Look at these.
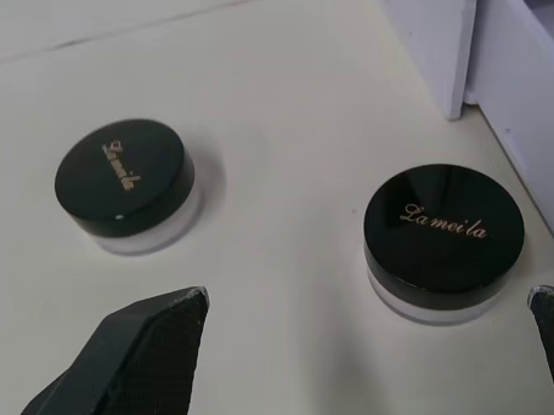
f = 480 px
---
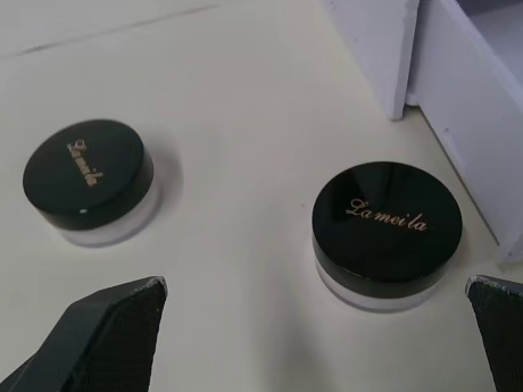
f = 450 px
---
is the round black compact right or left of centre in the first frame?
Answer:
right
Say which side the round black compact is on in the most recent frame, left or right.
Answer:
right
